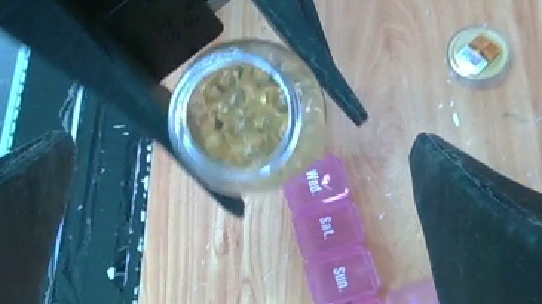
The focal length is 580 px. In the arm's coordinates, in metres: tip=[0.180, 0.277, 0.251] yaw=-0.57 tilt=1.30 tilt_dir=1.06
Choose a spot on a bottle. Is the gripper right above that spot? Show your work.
Bottle: pixel (248, 106)
Spot straight below the gripper: (255, 167)
Offset right in the image ≈ -0.002 m
Offset up in the image ≈ 0.018 m
Image right, in the arm's axes = (cos(yaw), sin(yaw)) = (cos(-0.57), sin(-0.57)) = (0.842, -0.540)
Image up, in the arm's axes = (-sin(yaw), cos(yaw)) = (0.540, 0.842)
Move = offset right × image right + offset up × image up = -0.002 × (0.842, -0.540) + 0.018 × (0.540, 0.842) = (0.008, 0.016) m
Target = tip + move = (0.180, 0.277) + (0.008, 0.016) = (0.188, 0.293) m
Distance to move = √(0.008² + 0.016²) = 0.018 m
Lined up (within 0.02 m)? 0.018 < 0.02, so yes
